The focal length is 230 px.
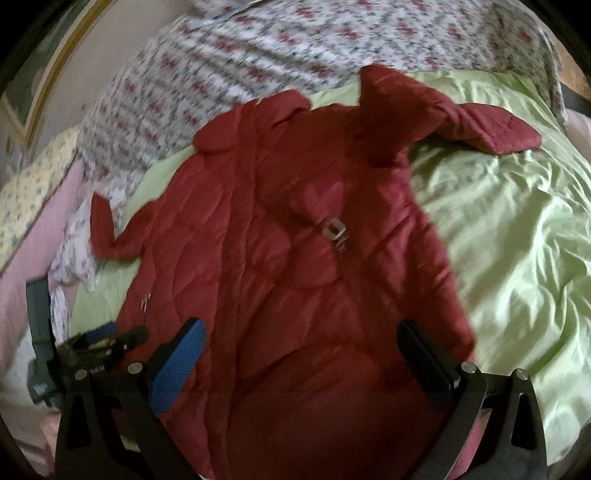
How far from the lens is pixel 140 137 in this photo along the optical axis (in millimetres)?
499

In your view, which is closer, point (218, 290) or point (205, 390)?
point (205, 390)

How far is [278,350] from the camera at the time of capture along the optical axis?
193 mm

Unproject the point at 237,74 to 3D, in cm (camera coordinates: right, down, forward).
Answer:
(-14.6, -42.0, 39.8)

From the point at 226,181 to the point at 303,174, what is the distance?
14.7 centimetres

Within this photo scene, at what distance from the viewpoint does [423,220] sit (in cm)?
19.2

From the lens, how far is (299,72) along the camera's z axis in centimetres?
40.7

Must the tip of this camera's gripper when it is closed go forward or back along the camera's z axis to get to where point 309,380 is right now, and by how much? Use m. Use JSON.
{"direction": "forward", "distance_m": 0.027}

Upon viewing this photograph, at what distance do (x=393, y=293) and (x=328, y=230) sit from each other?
0.324ft

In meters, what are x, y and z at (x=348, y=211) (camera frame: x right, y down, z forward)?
(0.054, -0.046, 0.245)

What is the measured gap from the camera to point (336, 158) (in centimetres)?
29.2

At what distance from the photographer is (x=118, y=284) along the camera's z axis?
1.381 ft

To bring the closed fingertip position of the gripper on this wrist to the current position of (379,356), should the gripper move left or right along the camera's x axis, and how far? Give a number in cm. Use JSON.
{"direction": "right", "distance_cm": 5.9}

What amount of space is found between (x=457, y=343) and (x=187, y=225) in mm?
388

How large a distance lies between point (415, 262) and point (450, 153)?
0.209 metres

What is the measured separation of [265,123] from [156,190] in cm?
37.0

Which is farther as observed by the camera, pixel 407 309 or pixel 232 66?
pixel 232 66

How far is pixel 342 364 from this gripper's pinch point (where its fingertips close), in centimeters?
6.4

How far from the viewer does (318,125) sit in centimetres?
34.0

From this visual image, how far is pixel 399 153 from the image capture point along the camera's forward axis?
22.3cm

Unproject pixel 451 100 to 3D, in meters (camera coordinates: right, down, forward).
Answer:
(0.181, -0.183, 0.180)

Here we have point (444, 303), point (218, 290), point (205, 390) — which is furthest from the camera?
point (218, 290)

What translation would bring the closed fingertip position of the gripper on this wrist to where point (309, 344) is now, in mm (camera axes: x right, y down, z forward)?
(7, 42, 53)

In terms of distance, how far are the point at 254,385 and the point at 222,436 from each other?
3.02 inches

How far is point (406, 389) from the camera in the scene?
0.422 feet

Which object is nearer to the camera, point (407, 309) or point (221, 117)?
point (407, 309)

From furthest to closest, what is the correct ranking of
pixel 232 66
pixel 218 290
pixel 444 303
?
pixel 232 66 → pixel 218 290 → pixel 444 303
